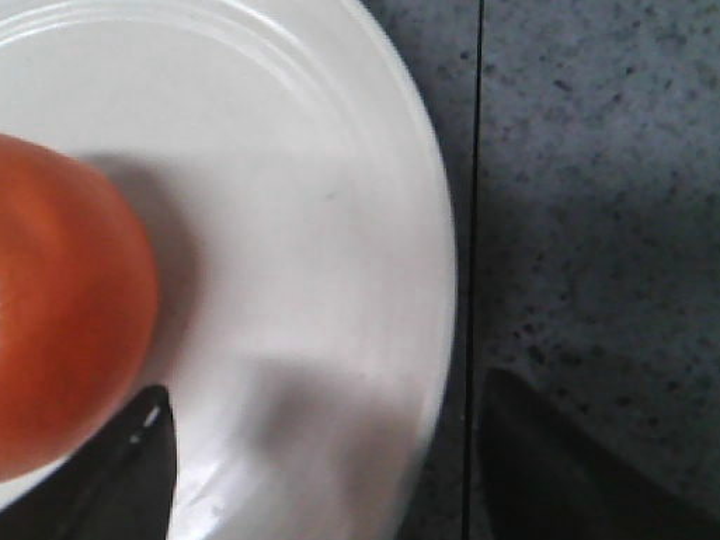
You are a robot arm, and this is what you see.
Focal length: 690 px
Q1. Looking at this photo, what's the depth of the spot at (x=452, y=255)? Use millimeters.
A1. 130mm

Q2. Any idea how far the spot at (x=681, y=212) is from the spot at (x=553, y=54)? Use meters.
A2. 0.047m

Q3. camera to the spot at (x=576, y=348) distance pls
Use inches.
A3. 5.9in

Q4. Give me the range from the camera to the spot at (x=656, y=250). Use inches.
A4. 6.0in

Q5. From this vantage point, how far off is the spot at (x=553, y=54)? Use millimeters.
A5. 167mm

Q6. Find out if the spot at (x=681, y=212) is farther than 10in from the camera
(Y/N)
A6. N

